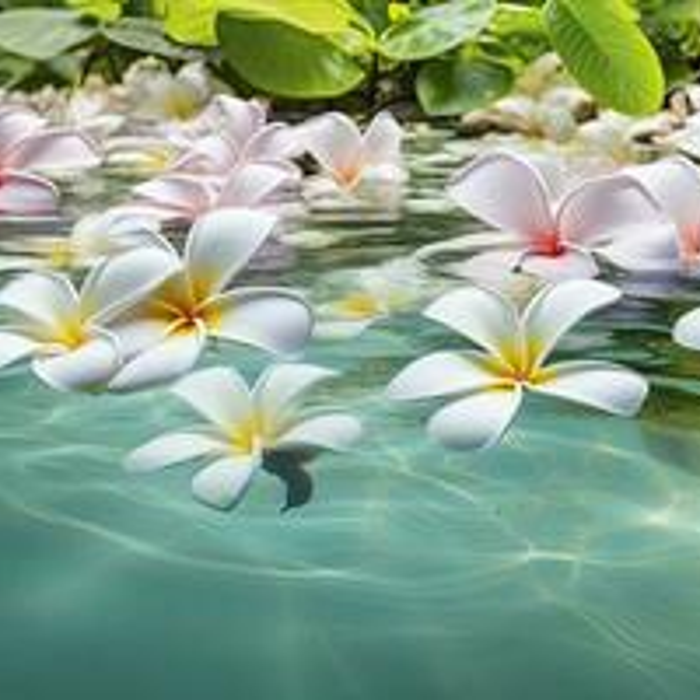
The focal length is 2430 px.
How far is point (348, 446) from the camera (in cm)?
68.7
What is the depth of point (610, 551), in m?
0.646
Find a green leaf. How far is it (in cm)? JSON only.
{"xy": [285, 57], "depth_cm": 128.3}
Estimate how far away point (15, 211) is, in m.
0.970
